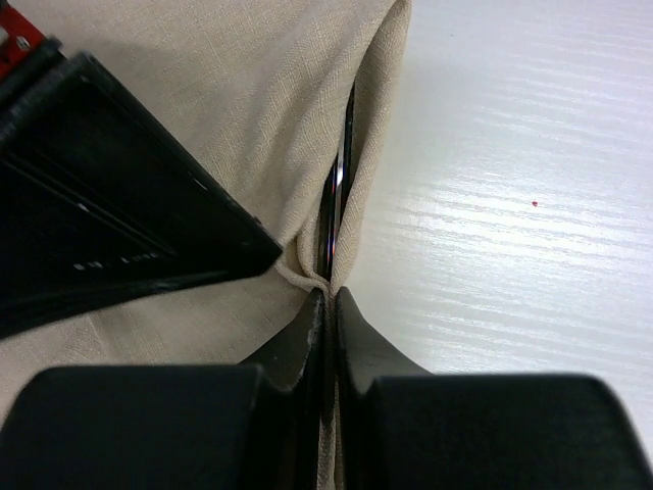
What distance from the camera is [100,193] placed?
9.1cm

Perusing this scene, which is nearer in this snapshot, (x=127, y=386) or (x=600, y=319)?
(x=127, y=386)

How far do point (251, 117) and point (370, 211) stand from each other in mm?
63

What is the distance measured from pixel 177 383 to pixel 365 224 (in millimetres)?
135

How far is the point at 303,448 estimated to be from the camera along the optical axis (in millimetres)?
58

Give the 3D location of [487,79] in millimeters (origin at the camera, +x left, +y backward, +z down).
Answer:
(-64, -164, -69)

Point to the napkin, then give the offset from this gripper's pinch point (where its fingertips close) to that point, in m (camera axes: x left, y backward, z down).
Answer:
[235, 102], offset (0.039, -0.019, -0.079)

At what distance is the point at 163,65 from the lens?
177 mm

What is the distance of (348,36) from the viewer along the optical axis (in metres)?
0.161

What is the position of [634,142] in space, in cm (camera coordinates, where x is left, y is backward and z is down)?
(-11.9, -15.6, -4.1)

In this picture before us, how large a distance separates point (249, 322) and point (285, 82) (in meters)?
0.100

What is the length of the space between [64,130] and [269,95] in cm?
9.7

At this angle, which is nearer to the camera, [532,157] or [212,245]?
[212,245]

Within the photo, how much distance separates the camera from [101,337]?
170 mm

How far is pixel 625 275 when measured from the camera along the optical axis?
0.502 ft

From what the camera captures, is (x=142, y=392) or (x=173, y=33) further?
(x=173, y=33)

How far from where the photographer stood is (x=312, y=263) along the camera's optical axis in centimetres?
15.8

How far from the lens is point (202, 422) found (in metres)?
0.032
